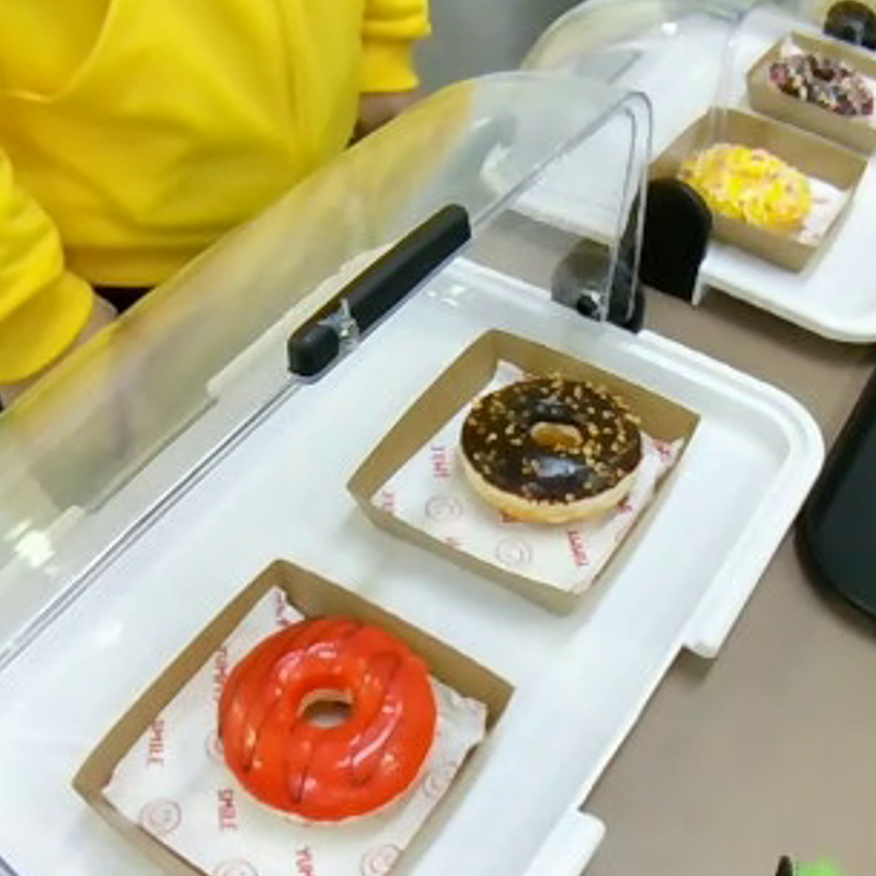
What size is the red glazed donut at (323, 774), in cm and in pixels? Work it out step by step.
Actual size ≈ 8.6 cm
Edges: (254, 794), (400, 647)
Size in the image = sqrt((400 - 254)^2 + (794 - 647)^2) = 207 px
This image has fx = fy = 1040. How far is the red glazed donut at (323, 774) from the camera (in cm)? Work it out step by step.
Distance = focal length * actual size / size in the image = 1040 * 8.6 / 207 = 43.2 cm
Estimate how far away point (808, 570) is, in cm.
50.8
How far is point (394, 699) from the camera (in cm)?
42.2
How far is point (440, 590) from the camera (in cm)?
50.1
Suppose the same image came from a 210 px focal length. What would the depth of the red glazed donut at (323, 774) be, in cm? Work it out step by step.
Distance = focal length * actual size / size in the image = 210 * 8.6 / 207 = 8.7 cm
